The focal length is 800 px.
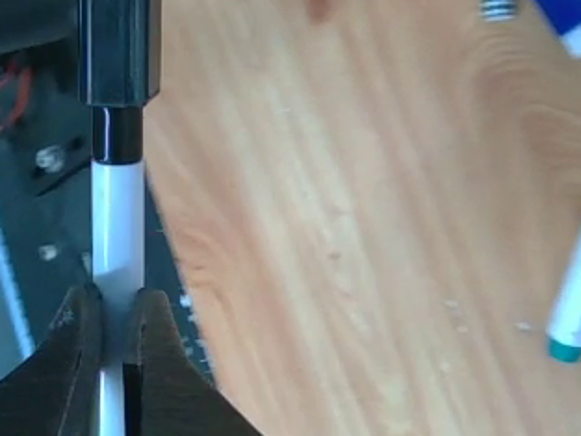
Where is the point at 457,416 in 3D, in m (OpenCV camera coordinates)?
(0.058, 0.071, 0.301)

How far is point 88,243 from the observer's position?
40.1 centimetres

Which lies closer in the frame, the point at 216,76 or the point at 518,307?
the point at 518,307

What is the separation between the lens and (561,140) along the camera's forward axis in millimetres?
275

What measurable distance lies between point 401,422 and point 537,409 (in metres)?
0.05

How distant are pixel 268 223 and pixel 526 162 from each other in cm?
10.8

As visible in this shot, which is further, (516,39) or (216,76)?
(216,76)

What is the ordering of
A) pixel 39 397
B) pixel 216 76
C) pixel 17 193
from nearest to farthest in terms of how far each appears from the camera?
pixel 39 397
pixel 216 76
pixel 17 193

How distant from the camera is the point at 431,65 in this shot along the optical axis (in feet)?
0.98

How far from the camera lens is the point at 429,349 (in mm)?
305

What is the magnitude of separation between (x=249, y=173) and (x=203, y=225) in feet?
0.12

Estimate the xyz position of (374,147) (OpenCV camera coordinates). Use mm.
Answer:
(30, -27, 312)

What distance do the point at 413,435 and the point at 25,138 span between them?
0.834ft

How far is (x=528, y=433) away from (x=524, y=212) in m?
0.07

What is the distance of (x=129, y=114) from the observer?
129 millimetres

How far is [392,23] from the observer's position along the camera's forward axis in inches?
11.99

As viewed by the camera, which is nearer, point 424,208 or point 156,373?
point 156,373

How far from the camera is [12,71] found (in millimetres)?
420

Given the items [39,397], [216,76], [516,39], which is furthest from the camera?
[216,76]

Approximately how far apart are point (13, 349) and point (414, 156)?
0.876ft

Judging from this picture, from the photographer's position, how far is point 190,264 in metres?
0.37

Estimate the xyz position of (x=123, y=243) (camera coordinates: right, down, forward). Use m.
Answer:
(-0.029, 0.004, 0.136)

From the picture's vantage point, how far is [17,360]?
1.457ft
